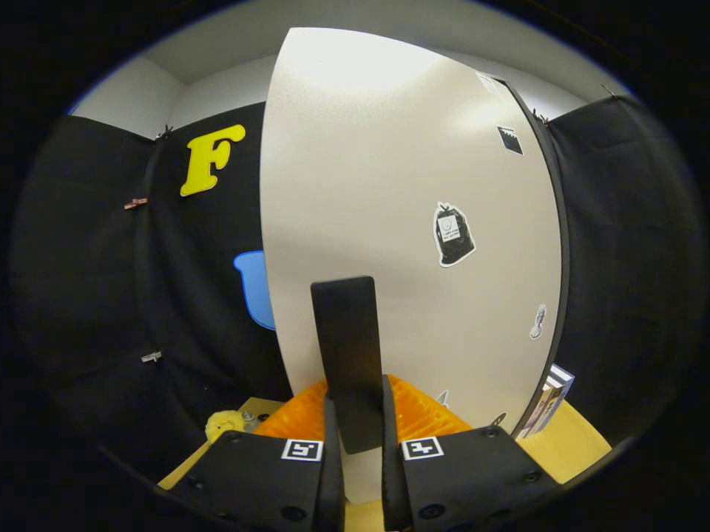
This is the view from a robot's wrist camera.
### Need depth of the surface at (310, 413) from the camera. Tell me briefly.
I'd say 9 cm.

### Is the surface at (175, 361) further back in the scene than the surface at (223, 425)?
yes

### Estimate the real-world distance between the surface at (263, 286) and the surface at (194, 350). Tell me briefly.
I get 43 cm.

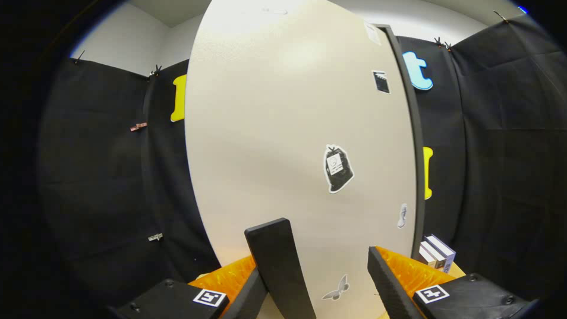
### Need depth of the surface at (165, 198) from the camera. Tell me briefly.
I'd say 87 cm.

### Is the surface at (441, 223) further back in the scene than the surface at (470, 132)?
yes

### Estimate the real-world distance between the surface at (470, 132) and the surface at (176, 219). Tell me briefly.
I get 151 cm.

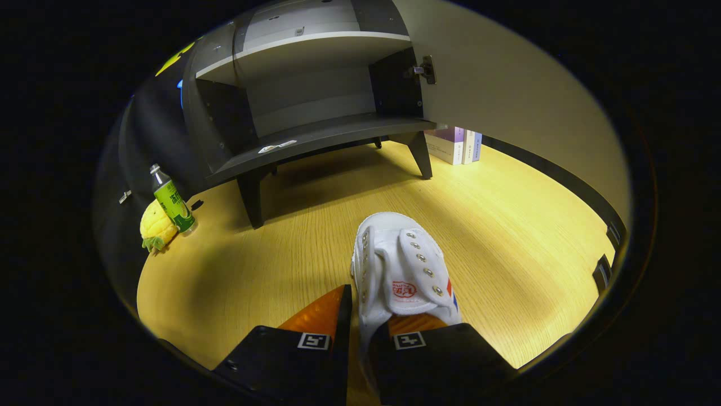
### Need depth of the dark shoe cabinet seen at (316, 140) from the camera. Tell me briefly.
I'd say 22 cm.

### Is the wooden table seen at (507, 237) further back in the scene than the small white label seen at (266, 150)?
no

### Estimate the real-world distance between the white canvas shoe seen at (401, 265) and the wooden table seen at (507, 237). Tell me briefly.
I get 18 cm.

